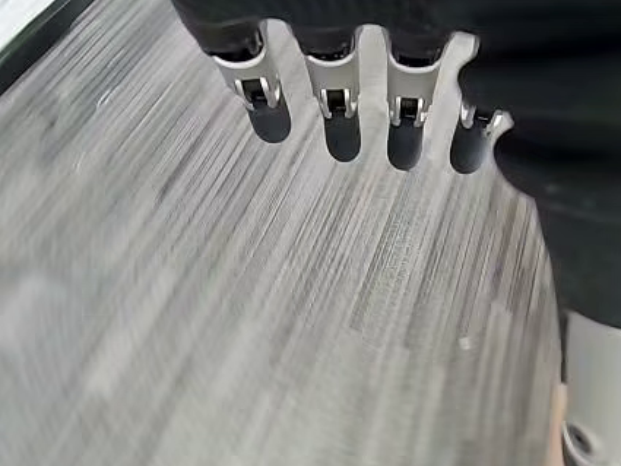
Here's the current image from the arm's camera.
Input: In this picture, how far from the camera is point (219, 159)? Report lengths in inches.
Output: About 27.6 in.
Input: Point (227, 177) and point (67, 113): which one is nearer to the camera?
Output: Point (67, 113).
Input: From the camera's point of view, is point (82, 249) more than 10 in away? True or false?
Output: True.
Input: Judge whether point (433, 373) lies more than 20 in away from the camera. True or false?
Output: True.
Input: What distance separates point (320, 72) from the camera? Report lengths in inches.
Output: About 6.0 in.
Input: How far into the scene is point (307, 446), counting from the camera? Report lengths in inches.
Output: About 26.4 in.
